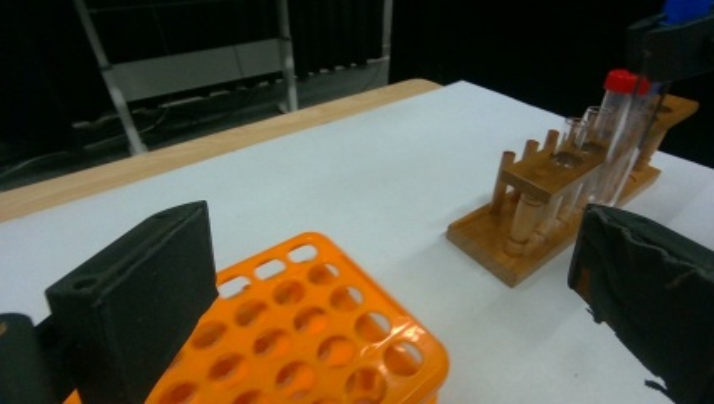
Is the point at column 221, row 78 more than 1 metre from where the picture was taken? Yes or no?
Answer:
Yes.
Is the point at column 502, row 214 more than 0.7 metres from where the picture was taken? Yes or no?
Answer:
No.
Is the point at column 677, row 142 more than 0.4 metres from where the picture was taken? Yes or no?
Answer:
Yes.
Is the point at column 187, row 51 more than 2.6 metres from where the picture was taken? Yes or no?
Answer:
No.
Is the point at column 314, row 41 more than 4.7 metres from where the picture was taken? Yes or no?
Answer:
No.
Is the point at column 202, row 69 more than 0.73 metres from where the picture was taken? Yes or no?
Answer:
Yes.
